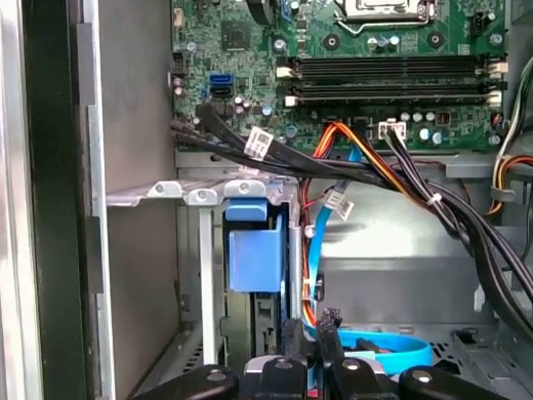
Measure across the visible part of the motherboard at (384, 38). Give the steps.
Actual size ≈ 24.5 cm
Opposite edges: (172, 38), (504, 38)
Size in the image = 504 - 172 = 332 px
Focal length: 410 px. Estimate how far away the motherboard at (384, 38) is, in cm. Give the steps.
Depth = focal length · actual size / size in the image = 410 · 24.5 / 332 = 30.3 cm
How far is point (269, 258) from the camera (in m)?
0.172
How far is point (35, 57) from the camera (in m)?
0.154
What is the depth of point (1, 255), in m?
0.350
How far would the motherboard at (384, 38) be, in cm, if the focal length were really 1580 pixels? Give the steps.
Depth = focal length · actual size / size in the image = 1580 · 24.5 / 332 = 116.6 cm
